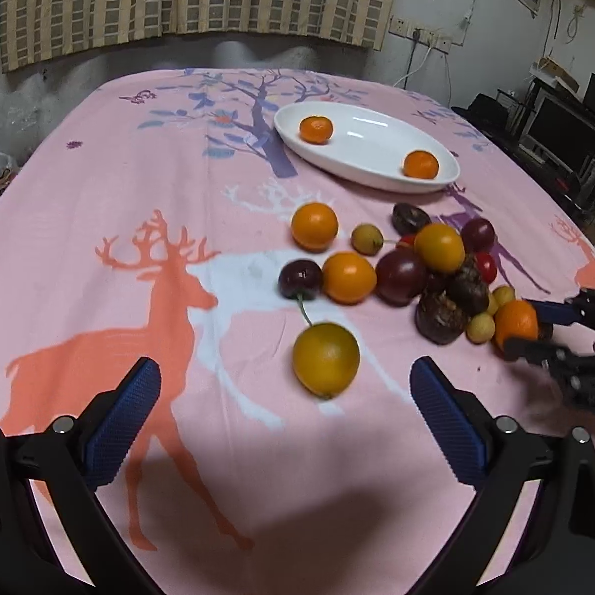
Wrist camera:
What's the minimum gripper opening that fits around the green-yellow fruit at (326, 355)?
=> 0.038 m
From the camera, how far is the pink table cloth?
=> 0.225 m
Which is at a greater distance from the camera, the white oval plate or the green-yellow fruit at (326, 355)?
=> the white oval plate
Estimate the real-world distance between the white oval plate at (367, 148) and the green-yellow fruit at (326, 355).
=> 0.336 m
